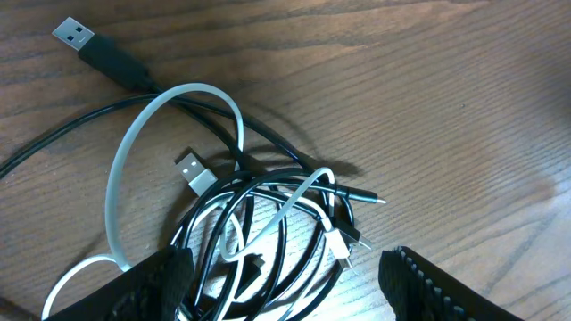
[INFO] the black USB plug located at (75,36) offset left or right: Left: 0.099m.
[INFO] end effector to the black USB plug located at (75,36) axial: 0.076m.
